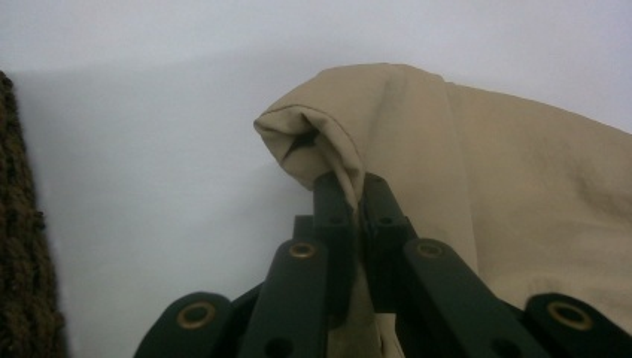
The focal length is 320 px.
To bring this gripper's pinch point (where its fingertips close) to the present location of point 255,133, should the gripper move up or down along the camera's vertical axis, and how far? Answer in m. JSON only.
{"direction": "up", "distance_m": 0.036}

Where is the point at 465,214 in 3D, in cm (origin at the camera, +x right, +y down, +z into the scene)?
(8.3, 1.9, 17.9)

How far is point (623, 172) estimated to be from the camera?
208 mm

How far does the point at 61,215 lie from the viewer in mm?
172

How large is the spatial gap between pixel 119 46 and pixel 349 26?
149 millimetres

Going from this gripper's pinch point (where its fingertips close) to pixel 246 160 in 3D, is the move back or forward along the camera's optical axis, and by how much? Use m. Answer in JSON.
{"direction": "forward", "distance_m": 0.084}

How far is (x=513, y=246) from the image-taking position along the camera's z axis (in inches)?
7.56

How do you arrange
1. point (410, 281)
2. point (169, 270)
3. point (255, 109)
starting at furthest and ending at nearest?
point (255, 109)
point (169, 270)
point (410, 281)

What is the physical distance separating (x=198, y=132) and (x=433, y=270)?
0.547ft

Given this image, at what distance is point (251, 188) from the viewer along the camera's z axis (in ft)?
0.64

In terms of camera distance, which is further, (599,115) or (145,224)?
(599,115)

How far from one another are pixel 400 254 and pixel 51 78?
215mm

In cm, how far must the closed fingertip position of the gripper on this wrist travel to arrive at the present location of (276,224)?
9.1

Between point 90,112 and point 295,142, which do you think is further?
point 90,112

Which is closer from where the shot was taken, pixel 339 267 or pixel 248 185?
pixel 339 267

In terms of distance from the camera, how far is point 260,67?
20.9 cm

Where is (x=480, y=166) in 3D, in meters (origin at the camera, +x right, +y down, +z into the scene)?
(0.103, -0.008, 0.203)

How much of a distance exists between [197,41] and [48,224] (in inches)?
5.28

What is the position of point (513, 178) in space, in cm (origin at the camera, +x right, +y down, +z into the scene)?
(12.4, -0.1, 20.3)

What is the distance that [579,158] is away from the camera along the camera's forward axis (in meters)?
0.21

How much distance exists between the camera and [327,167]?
12.0 centimetres

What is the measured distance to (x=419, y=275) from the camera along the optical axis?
6.4cm

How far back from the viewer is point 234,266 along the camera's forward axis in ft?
0.61

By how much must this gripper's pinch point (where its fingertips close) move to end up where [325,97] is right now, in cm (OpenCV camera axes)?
(-0.6, -3.5, -0.6)

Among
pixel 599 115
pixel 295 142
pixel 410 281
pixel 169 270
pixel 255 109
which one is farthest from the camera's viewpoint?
pixel 599 115

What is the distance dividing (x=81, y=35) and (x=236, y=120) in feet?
0.34

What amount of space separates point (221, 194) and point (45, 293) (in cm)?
9.4
